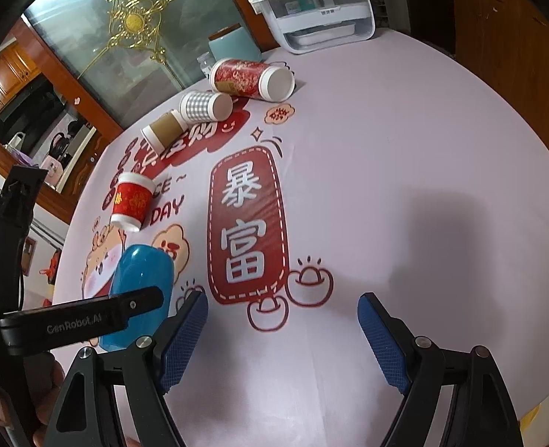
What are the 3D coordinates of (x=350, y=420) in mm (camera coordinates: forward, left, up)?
(125, -61, -158)

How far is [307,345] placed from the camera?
17.1 centimetres

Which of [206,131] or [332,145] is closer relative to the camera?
[332,145]

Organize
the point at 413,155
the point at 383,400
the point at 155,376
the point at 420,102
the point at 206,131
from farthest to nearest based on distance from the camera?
1. the point at 206,131
2. the point at 420,102
3. the point at 413,155
4. the point at 383,400
5. the point at 155,376

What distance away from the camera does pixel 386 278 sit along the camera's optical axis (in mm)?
174

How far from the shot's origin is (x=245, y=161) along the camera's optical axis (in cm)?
30.7

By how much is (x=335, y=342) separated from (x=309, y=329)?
0.026 metres

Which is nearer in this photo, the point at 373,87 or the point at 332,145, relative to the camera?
the point at 332,145

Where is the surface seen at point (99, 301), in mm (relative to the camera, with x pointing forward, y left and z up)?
(93, 98, -41)

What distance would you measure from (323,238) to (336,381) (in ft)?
0.427

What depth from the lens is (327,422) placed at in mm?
130

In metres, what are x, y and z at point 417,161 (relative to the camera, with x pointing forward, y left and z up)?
(0.215, -0.160, 0.073)

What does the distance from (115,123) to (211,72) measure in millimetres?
601

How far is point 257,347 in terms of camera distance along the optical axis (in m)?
0.184

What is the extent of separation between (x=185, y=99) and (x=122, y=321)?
0.408m

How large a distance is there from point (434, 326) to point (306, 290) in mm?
120

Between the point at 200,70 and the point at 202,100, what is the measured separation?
438 millimetres

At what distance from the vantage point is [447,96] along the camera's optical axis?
0.807ft

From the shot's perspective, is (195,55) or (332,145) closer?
(332,145)

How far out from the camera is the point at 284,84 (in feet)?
1.087

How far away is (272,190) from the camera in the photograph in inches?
10.37

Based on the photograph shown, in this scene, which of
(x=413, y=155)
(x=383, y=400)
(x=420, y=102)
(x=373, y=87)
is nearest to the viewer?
(x=383, y=400)

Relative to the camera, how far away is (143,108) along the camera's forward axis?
70.1cm
